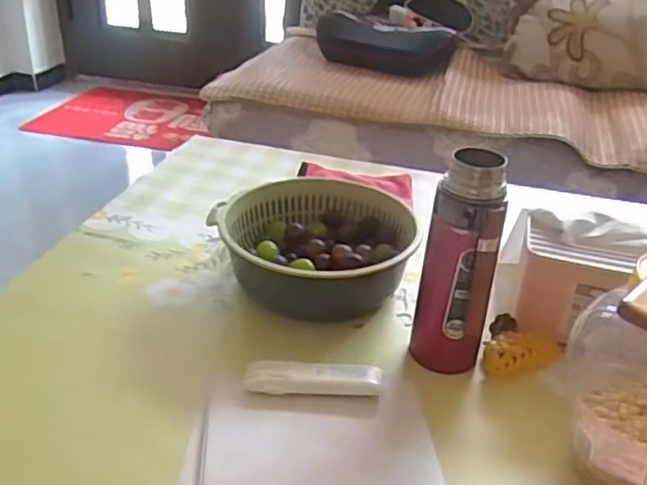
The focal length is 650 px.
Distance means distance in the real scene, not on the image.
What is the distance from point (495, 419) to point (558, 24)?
1446 millimetres

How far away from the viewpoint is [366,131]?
1.499m

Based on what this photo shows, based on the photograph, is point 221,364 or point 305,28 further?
point 305,28

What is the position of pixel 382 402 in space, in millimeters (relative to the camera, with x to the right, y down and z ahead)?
(54, 146, 596)

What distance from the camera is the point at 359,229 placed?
0.815 meters

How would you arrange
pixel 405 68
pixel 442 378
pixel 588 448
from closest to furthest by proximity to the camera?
pixel 588 448
pixel 442 378
pixel 405 68

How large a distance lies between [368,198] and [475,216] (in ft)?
0.937

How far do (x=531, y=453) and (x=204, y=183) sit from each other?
63.2cm

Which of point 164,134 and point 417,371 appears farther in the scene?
point 164,134

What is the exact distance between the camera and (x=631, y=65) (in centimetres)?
168.9

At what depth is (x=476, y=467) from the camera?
0.556 m

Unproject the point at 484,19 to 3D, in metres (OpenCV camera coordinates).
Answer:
(0.487, -0.678, 1.989)

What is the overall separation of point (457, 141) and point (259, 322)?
0.880 meters

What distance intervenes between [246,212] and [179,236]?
117mm

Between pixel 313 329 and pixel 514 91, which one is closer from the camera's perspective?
pixel 313 329

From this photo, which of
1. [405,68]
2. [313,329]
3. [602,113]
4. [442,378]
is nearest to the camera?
[442,378]

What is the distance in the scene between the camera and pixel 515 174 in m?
1.451

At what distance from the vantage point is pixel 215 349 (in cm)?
67.8

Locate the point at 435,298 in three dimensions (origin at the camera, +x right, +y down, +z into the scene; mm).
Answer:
(105, 53, 619)

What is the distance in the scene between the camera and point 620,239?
70.1cm

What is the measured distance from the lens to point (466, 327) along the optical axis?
615 mm

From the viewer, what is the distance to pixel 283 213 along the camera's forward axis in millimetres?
835

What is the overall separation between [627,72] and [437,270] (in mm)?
1358
